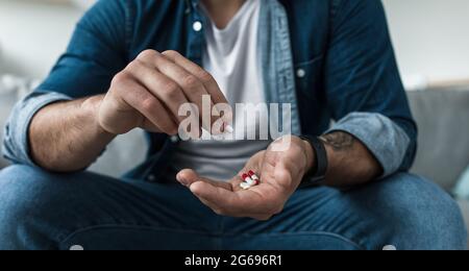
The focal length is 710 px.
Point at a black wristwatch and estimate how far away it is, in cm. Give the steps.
Position in the image: (319, 161)
Edges: (316, 137), (316, 185)
Size in pixels = 185 - 137 = 48 px
Physical size ≈ 6.0 cm
Distance from the camera = focal length × physical size / size in pixels = 710 × 6.0 / 48 = 88.8 cm
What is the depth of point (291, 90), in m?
1.099
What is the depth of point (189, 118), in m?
0.762
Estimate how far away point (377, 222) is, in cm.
88.4
